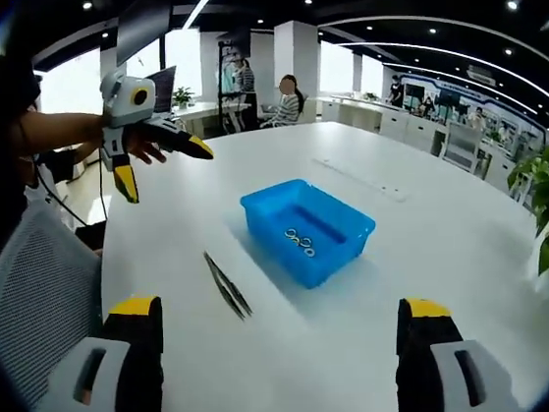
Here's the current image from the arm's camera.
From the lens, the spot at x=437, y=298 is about 0.20 m away.
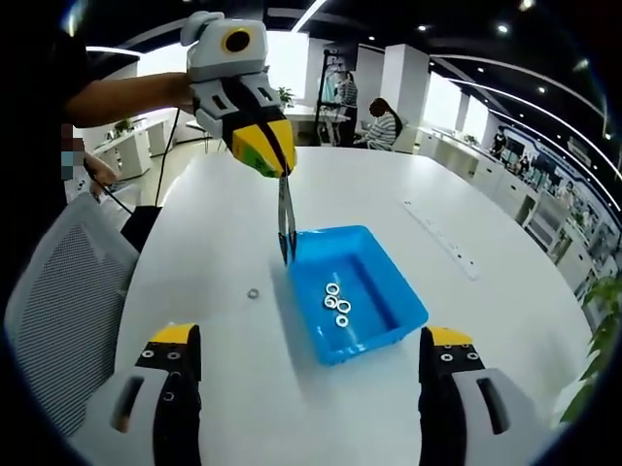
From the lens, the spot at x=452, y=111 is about 3.50 m away.
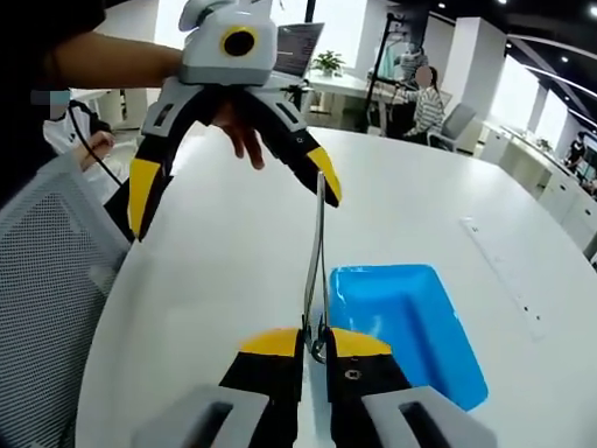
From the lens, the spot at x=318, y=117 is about 3.11 m away.
